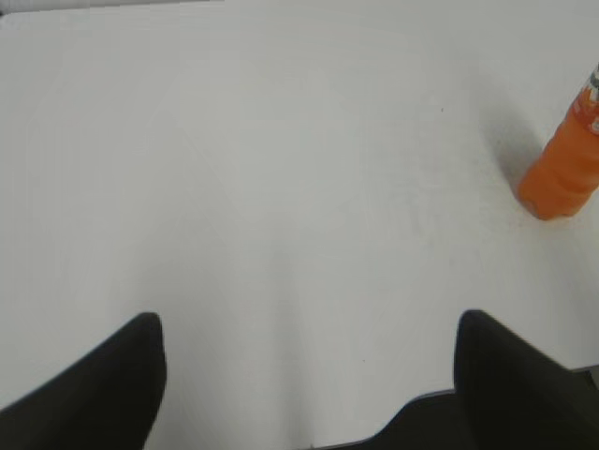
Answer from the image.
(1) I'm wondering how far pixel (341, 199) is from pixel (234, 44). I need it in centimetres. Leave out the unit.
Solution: 29.4
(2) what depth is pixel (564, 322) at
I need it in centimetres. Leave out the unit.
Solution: 39.8
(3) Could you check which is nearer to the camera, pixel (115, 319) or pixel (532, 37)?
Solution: pixel (115, 319)
